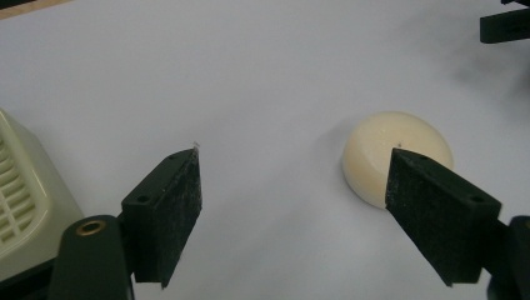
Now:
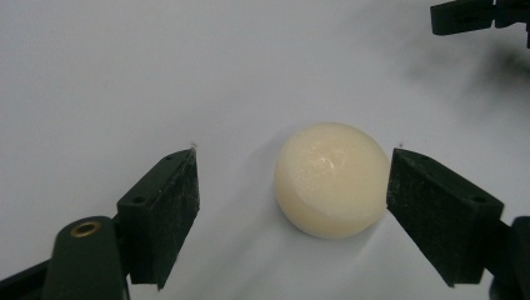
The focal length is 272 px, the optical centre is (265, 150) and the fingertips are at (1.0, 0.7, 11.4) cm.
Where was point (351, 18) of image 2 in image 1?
[400, 27]
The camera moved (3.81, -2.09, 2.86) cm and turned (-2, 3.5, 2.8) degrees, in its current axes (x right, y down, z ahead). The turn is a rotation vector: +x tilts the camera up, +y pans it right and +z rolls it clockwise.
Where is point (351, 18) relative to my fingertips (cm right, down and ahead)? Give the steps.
In image 1: (400, 27)
Lens distortion: small
Corrected for the turn = (400, 27) rotated by (2, -3.5, -2.8) degrees = (376, 13)
Disparity in x = 376 - 351 = 25 px
Pixels from centre = 376 - 265 = 111 px
Depth = (focal length * move right - pixels from centre * move ahead) / disparity = (272 * 3.81 - 111 * 2.86) / 25 = (1036.32 - 317.46) / 25 = 718.86 / 25 = 28.8 cm
Right of the camera ≈ 9.3 cm
Down from the camera ≈ -14.2 cm
From the fingertips = (right, down, depth) - fingertips = (9.3, -14.2, 28.8) - (1.0, 0.7, 11.4) = (8.3, -14.9, 17.4) cm
Would closing now pinch that exact spot? no
